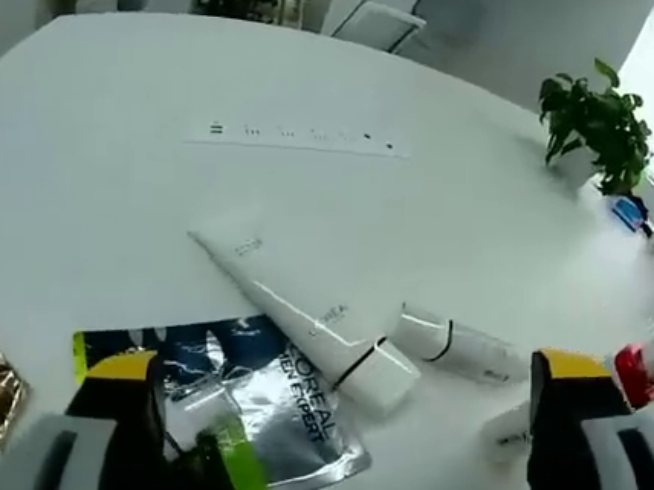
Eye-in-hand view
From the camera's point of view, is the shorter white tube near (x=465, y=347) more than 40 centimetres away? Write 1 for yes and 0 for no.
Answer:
0
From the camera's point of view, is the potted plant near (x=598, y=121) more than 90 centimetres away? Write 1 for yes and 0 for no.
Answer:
0
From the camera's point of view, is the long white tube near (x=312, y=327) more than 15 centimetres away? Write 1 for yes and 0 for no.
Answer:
1
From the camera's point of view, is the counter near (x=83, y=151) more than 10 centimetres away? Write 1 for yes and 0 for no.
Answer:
1
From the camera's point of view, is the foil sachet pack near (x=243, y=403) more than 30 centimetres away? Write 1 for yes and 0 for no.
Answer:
0
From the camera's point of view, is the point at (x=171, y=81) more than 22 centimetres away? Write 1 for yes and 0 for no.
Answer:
1
